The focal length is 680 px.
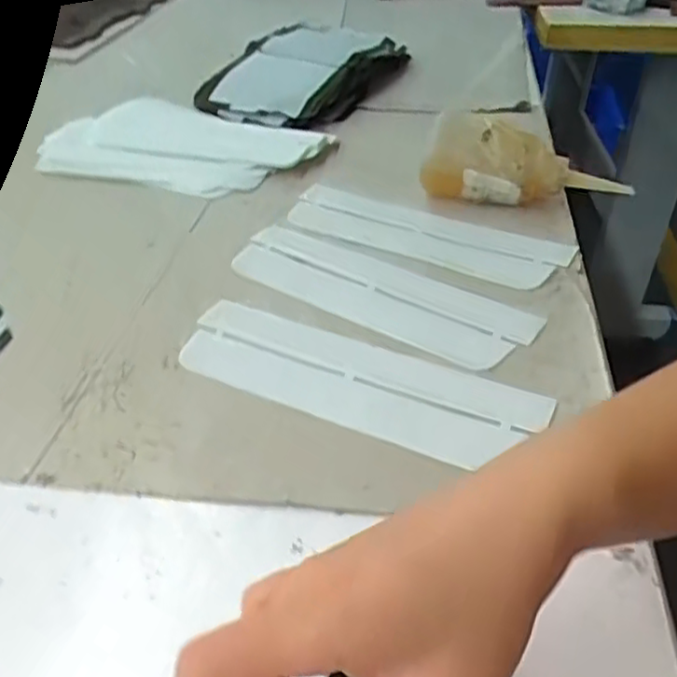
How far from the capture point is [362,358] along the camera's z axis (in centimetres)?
42.1

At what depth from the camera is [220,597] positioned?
0.303 meters

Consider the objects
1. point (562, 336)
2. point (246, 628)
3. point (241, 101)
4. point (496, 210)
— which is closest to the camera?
point (246, 628)

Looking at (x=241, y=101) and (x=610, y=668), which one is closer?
(x=610, y=668)

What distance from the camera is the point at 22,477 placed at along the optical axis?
0.356m

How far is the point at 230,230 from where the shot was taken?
0.546 metres

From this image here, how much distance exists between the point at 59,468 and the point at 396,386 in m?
0.191

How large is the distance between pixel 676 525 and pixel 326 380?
0.688 feet

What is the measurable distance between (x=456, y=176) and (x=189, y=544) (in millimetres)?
372

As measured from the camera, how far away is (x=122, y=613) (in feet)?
0.980

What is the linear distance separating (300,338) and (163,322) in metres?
0.094

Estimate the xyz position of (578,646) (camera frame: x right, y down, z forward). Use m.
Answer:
(0.098, 0.126, 0.280)

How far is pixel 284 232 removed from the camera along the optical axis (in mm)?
543

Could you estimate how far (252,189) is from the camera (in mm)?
597

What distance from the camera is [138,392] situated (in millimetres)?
406

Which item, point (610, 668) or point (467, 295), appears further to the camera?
point (467, 295)

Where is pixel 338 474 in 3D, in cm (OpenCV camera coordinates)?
(0.0, 7.1, 35.6)

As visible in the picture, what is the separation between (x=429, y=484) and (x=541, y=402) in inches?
3.65

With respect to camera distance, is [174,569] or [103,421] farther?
[103,421]

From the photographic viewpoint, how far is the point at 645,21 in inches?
34.21

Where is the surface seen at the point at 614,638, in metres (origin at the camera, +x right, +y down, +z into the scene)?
(0.113, 0.123, 0.281)

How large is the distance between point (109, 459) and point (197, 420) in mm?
51

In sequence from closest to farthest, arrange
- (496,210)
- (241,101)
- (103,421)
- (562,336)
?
(103,421) < (562,336) < (496,210) < (241,101)
